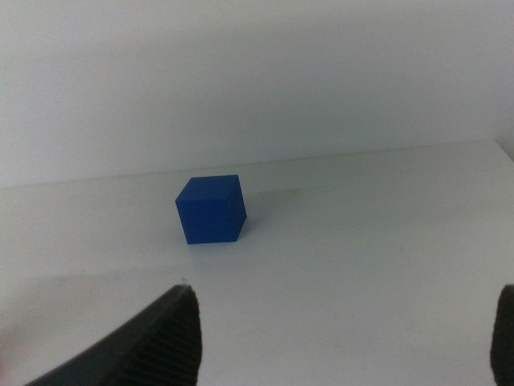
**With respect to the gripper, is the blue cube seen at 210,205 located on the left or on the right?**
Left.

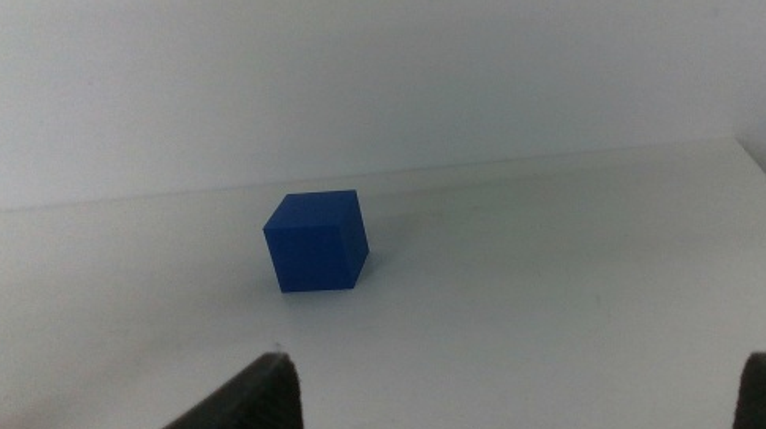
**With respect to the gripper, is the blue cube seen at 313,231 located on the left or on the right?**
Left.

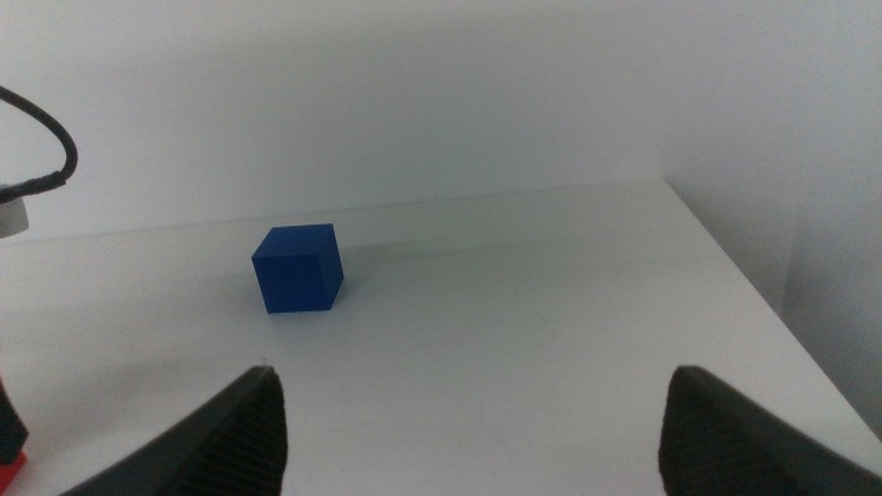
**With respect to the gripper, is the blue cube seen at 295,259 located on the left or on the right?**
Left.

